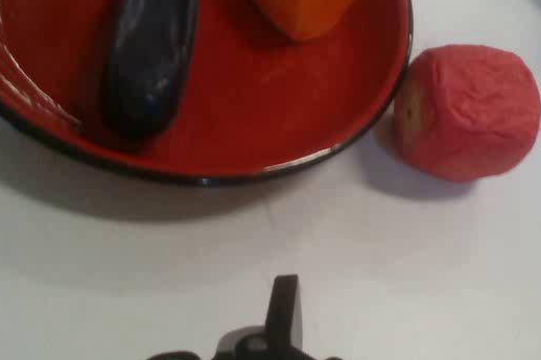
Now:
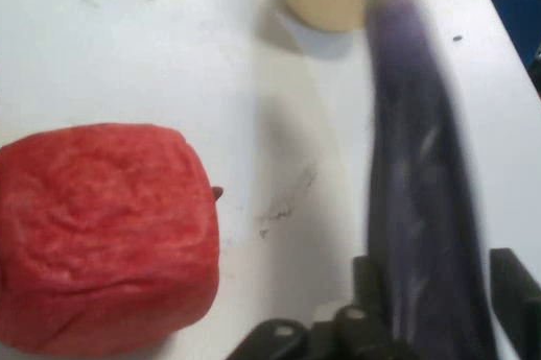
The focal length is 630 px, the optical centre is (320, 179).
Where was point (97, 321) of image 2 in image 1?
[471, 151]
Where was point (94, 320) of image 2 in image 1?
[470, 150]
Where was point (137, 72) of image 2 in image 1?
[461, 18]
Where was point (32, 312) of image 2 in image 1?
[445, 138]
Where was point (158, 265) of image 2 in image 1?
[511, 128]
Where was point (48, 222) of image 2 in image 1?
[462, 92]
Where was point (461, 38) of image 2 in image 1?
out of view
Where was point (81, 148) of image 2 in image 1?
[475, 57]
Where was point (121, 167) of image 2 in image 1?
[495, 71]
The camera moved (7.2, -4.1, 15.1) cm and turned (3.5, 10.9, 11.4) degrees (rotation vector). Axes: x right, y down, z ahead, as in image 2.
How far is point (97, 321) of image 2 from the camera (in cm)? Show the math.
Same point in image 1: (471, 151)
Lens distortion: small
Without the rotation = (471, 151) rotated by (-3.5, -10.9, -11.4) degrees = (344, 173)
Disparity in x = 344 - 97 = 247 px
Pixels from centre = 344 - 320 = 24 px
Depth = (focal length * move right - pixels from centre * move ahead) / disparity = (630 * 7.2 - 24 * 15.1) / 247 = (4536 - 362.4) / 247 = 4173.6 / 247 = 16.9 cm
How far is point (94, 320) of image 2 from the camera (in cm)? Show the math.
Same point in image 1: (470, 150)
Lens distortion: small
Without the rotation = (470, 150) rotated by (-3.5, -10.9, -11.4) degrees = (343, 172)
Disparity in x = 343 - 94 = 249 px
Pixels from centre = 343 - 320 = 23 px
Depth = (focal length * move right - pixels from centre * move ahead) / disparity = (630 * 7.2 - 23 * 15.1) / 249 = (4536 - 347.3) / 249 = 4188.7 / 249 = 16.8 cm
